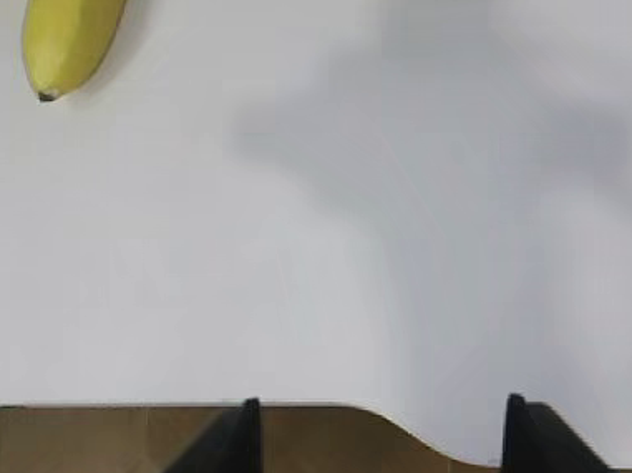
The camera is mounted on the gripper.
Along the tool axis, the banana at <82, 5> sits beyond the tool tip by 27.8 cm.
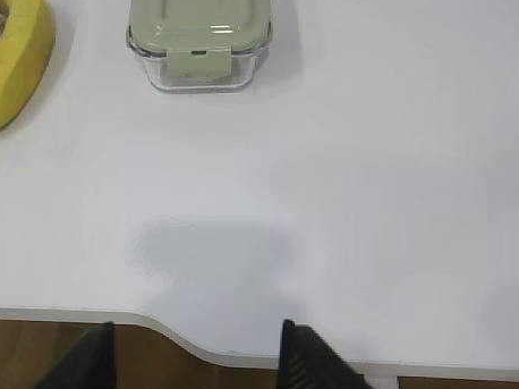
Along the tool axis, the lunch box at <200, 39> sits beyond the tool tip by 31.7 cm.
